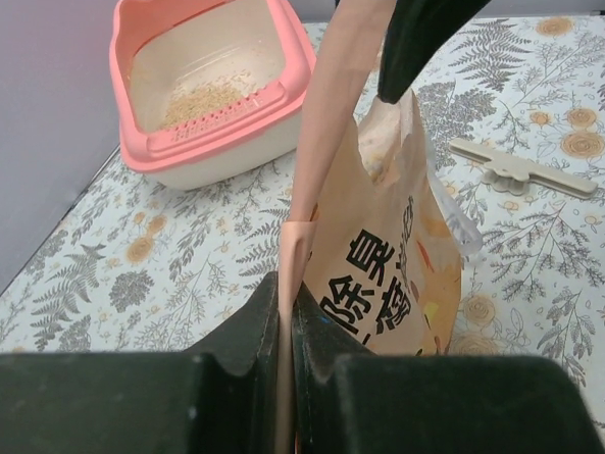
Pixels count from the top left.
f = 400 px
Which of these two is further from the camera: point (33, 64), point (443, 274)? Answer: Point (33, 64)
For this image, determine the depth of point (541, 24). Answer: 55.0 cm
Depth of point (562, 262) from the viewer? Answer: 36.2 cm
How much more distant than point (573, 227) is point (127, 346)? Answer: 6.2 cm
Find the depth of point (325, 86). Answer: 11.1 cm
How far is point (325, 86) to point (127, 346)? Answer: 42.4 cm
